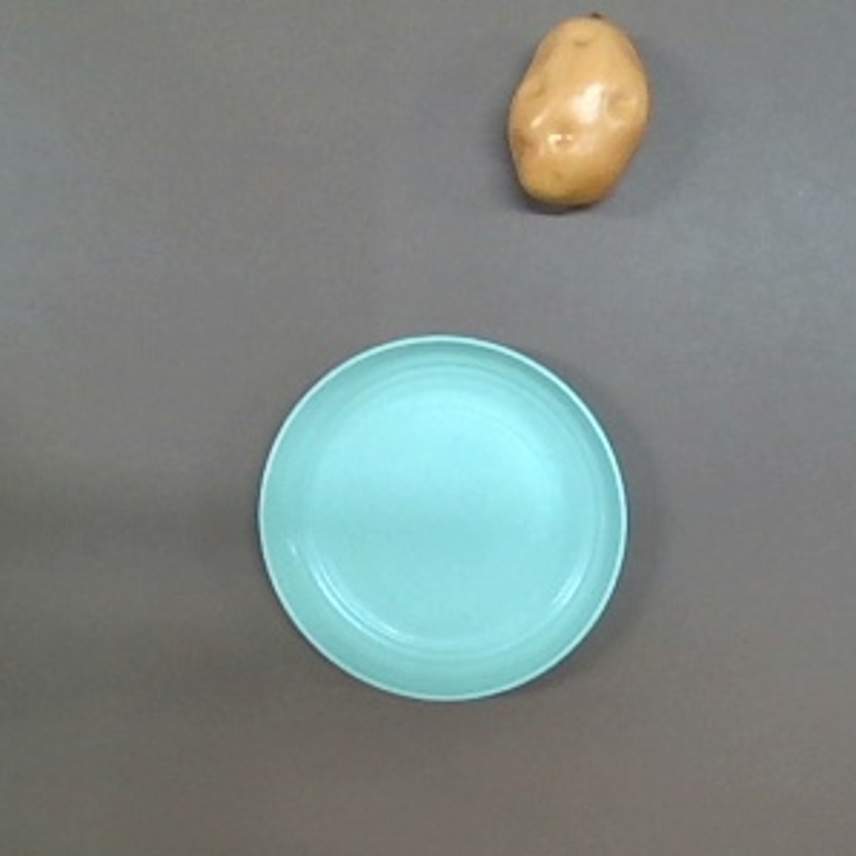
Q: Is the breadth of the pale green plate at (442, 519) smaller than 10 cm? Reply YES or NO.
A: NO
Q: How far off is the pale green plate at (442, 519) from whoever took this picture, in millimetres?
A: 607 mm
